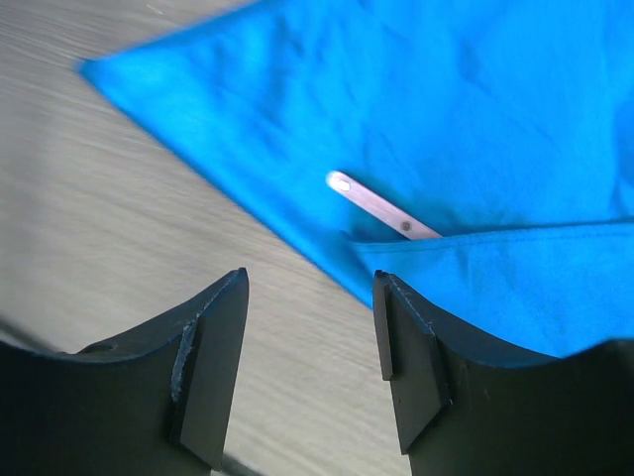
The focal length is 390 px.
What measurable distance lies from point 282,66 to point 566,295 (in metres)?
0.222

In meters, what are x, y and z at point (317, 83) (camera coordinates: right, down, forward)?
(-0.001, -0.100, 0.253)

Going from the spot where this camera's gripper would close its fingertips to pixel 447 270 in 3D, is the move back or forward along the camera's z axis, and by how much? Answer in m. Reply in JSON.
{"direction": "forward", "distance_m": 0.080}

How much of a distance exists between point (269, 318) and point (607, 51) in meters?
0.256

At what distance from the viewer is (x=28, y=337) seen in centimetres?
38.3

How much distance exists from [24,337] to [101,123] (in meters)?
0.236

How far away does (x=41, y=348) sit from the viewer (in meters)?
0.378

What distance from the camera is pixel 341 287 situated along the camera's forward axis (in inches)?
10.31

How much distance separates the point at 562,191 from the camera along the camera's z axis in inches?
8.27

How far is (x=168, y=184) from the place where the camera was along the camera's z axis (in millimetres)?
304

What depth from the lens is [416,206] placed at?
0.238 metres

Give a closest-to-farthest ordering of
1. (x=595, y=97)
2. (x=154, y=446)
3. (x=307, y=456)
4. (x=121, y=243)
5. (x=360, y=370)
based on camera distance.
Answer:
(x=154, y=446) < (x=595, y=97) < (x=360, y=370) < (x=307, y=456) < (x=121, y=243)

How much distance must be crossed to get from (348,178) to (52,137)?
280mm

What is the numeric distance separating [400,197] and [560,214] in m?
0.088

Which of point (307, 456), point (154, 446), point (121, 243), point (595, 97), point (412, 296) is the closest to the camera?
point (154, 446)

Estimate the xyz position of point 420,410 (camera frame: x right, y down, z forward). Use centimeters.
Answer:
(2.4, 4.1, 9.2)

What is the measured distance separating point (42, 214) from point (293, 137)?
266 mm

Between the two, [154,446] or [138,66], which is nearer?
[154,446]

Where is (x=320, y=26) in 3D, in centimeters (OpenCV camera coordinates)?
(0.1, -13.6, 24.8)

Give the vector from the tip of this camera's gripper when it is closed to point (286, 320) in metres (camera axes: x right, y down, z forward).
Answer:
(-0.020, 0.042, 0.129)

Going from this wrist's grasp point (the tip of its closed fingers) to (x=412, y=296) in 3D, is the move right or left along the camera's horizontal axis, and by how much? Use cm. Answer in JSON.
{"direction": "right", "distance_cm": 3.1}

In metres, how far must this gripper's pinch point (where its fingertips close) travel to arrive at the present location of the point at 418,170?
0.122

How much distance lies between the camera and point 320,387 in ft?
0.900

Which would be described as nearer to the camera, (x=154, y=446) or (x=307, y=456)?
(x=154, y=446)

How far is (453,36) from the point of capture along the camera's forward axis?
0.222 meters

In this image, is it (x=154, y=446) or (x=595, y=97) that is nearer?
(x=154, y=446)

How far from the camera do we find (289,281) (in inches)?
10.83
